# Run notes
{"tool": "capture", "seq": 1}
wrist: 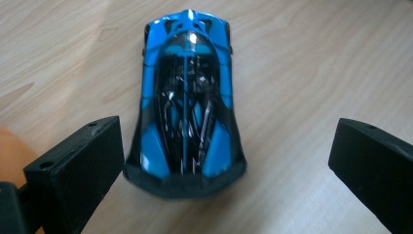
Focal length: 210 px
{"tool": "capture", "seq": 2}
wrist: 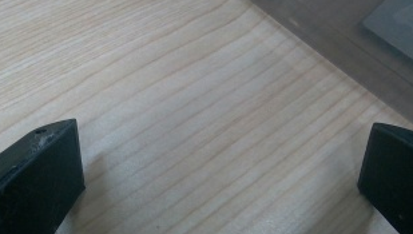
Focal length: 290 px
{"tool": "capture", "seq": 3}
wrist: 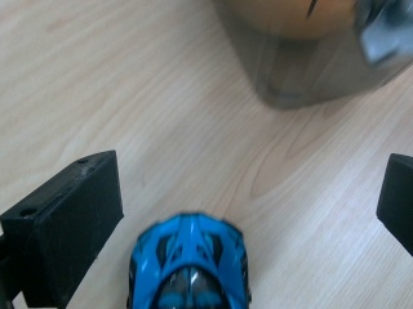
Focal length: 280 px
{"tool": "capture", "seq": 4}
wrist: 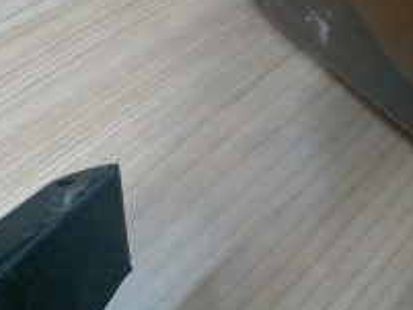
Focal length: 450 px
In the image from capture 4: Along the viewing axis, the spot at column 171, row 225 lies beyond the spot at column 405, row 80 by 0.9 inches.
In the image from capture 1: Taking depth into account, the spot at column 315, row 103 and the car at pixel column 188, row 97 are 4.0 inches apart.
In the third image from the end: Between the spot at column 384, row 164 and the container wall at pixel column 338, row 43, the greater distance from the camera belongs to the container wall at pixel column 338, row 43.
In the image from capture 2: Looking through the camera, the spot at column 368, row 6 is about 5.4 inches away.
